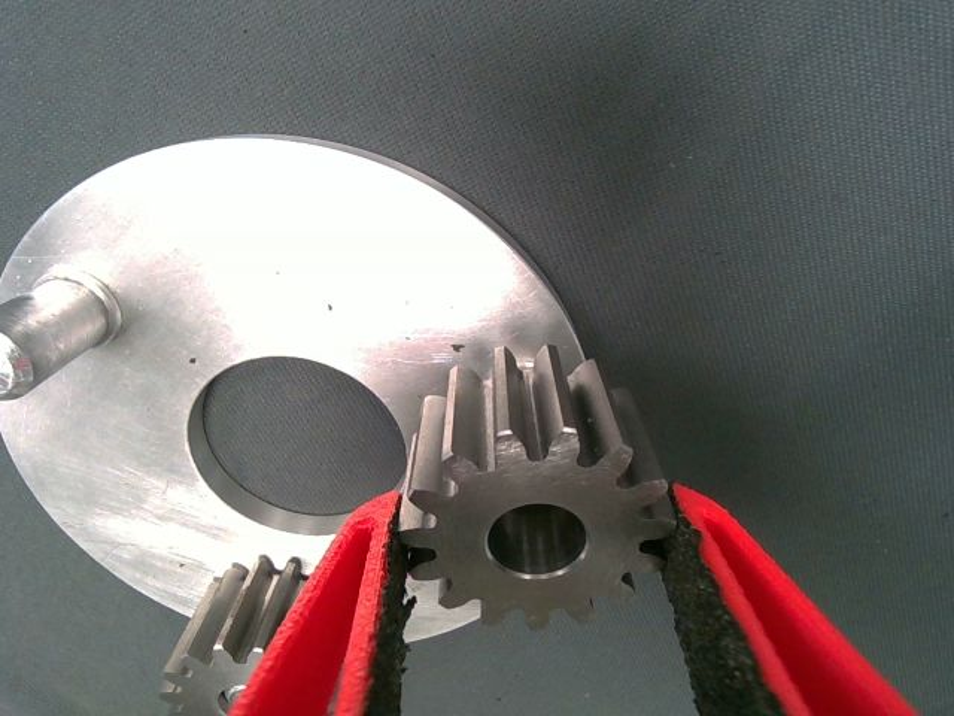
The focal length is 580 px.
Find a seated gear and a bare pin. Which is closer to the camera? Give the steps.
Seated gear: pixel (240, 649), depth: about 12.7 cm
Bare pin: pixel (52, 330), depth: about 10.1 cm
Depths: 10.1 < 12.7
Answer: bare pin
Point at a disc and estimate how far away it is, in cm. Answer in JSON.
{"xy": [300, 285], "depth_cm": 11.3}
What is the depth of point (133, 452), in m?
0.132
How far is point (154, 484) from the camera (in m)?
0.137
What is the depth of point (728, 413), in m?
0.132
